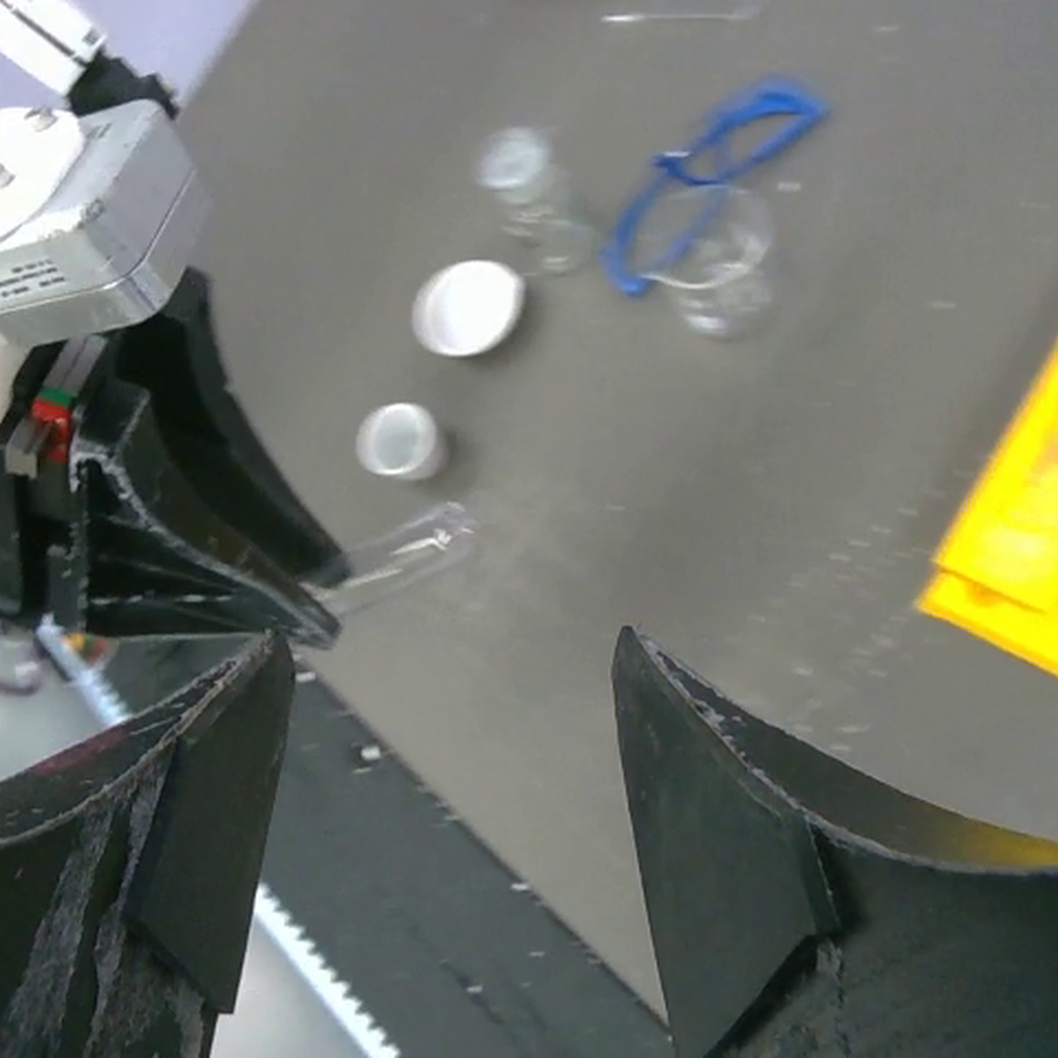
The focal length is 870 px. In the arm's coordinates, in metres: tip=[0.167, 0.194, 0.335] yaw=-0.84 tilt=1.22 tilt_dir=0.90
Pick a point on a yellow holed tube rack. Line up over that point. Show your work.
Yellow holed tube rack: pixel (1054, 560)
Where the gripper would land: (728, 758)
Gap right in the image ≈ 0.137 m
Gap up in the image ≈ 0.061 m
Image right, in the arm's axes = (cos(yaw), sin(yaw)) = (cos(-0.84), sin(-0.84)) = (0.667, -0.745)
Image up, in the arm's axes = (-sin(yaw), cos(yaw)) = (0.745, 0.667)
Move = gap right × image right + gap up × image up = 0.137 × (0.667, -0.745) + 0.061 × (0.745, 0.667) = (0.137, -0.061) m
Goal = tip + move = (0.167, 0.194) + (0.137, -0.061) = (0.304, 0.133) m
Length of the move = √(0.137² + (-0.061)²) = 0.150 m
Already lined up (within 0.02 m)? 0.150 ≥ 0.02, so no
